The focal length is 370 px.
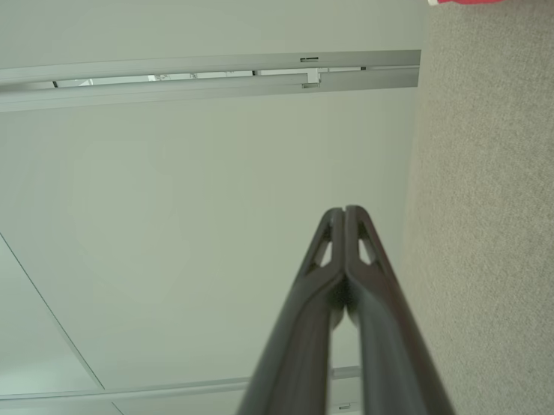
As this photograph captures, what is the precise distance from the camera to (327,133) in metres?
0.78

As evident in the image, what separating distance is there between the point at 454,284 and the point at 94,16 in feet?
2.40

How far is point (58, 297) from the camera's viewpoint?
109.3 cm

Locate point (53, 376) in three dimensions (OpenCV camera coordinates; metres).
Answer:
(-0.712, 0.543, 1.306)

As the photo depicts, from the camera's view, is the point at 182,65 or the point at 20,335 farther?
the point at 20,335

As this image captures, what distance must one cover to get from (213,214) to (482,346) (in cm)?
72.3

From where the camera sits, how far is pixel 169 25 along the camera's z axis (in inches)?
27.07

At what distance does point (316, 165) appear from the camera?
2.714ft

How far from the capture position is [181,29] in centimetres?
69.1

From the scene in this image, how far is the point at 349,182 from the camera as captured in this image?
33.41 inches

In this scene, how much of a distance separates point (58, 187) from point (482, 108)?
908 mm

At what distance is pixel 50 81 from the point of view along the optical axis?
2.440ft

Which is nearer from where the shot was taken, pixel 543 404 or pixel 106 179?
pixel 543 404

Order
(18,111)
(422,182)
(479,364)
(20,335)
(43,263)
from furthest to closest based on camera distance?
(20,335)
(43,263)
(18,111)
(422,182)
(479,364)

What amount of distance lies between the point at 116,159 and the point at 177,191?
0.14 metres

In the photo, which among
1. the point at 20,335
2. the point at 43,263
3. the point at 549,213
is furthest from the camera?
the point at 20,335

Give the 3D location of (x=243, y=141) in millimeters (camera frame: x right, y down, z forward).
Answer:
(-71, -141, 806)

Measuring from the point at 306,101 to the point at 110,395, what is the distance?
47.90 inches

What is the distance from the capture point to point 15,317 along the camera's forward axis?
3.734ft

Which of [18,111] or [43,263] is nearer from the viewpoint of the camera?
[18,111]

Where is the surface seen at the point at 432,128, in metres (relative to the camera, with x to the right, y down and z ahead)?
(0.153, -0.078, 0.345)

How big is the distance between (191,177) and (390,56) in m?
0.50

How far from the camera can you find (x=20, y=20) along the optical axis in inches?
27.30
